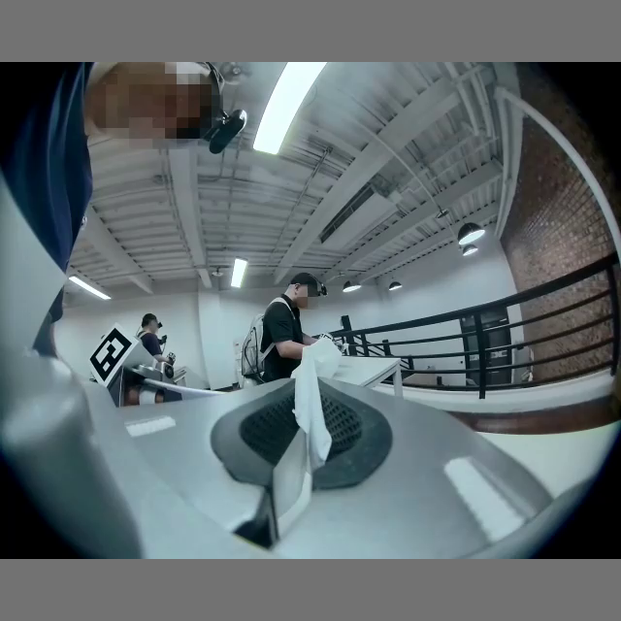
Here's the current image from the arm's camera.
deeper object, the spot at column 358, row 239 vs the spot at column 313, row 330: the spot at column 313, row 330
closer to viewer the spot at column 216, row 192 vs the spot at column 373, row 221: the spot at column 216, row 192
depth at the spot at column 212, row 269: 2.94 meters
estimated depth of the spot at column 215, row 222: 1.78 meters
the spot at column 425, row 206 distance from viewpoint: 1.95 meters
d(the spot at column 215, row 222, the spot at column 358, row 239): 2.44 meters
